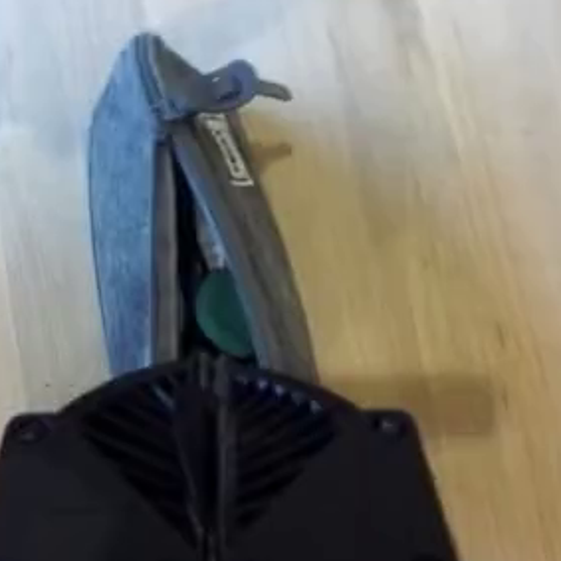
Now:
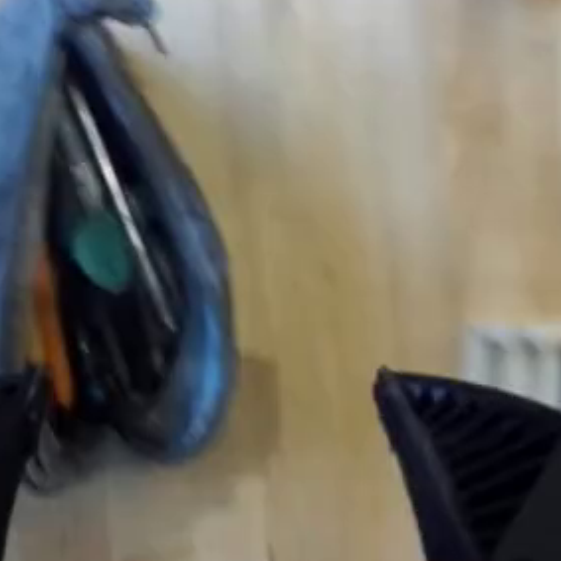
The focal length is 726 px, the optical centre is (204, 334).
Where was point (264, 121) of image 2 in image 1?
[406, 165]
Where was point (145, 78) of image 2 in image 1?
[271, 135]
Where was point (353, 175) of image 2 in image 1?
[520, 214]
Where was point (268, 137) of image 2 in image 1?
[411, 181]
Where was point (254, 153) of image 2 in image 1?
[396, 200]
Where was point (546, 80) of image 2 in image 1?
out of view
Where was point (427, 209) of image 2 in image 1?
out of view
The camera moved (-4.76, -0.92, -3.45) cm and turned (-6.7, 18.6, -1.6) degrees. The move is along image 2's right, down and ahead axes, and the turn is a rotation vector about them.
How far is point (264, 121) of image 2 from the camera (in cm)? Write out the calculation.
In image 1: (406, 165)
Lens distortion: small
Without the rotation = (406, 165) rotated by (6.7, -18.6, 1.6) degrees = (173, 83)
Shift in x = 173 − 264 = -91 px
Pixels from centre = 173 − 204 = -31 px
Depth = (focal length × move right − pixels from centre × move ahead) ÷ shift = (726 × (-4.76) − (-31) × (-3.45)) ÷ (-91) = (-3455.76 − 106.95) ÷ (-91) = -3562.71 ÷ (-91) = 39.2 cm
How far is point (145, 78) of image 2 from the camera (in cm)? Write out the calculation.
In image 1: (271, 135)
Lens distortion: small
Without the rotation = (271, 135) rotated by (6.7, -18.6, 1.6) degrees = (37, 33)
Shift in x = 37 − 145 = -108 px
Pixels from centre = 37 − 204 = -167 px
Depth = (focal length × move right − pixels from centre × move ahead) ÷ shift = (726 × (-4.76) − (-167) × (-3.45)) ÷ (-108) = (-3455.76 − 576.15) ÷ (-108) = -4031.91 ÷ (-108) = 37.3 cm
